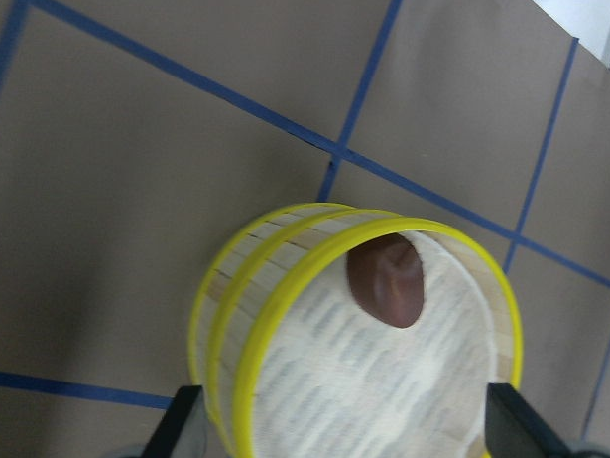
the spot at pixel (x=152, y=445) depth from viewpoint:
0.113 m
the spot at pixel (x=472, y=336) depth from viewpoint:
0.366 m
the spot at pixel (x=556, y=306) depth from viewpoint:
0.537 m
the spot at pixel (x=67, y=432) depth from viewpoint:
0.332 m
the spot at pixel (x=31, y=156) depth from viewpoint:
0.306 m
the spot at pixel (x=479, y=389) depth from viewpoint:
0.367 m
